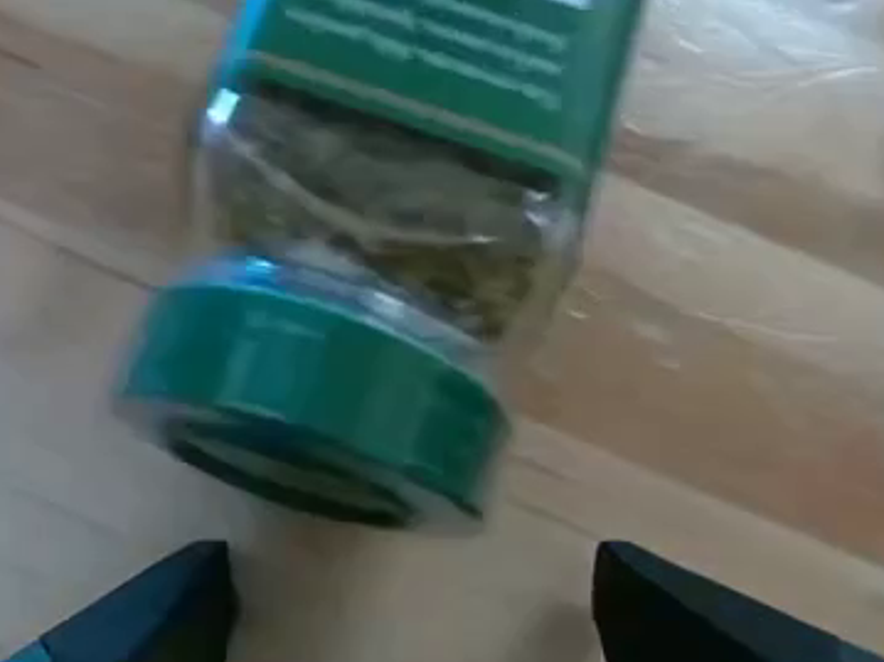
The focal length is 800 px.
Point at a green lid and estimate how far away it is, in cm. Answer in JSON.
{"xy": [306, 404], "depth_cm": 7.4}
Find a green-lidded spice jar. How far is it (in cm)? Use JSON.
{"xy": [405, 126], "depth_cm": 8.2}
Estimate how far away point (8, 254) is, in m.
0.121
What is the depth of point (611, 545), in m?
0.104
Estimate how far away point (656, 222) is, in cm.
12.9
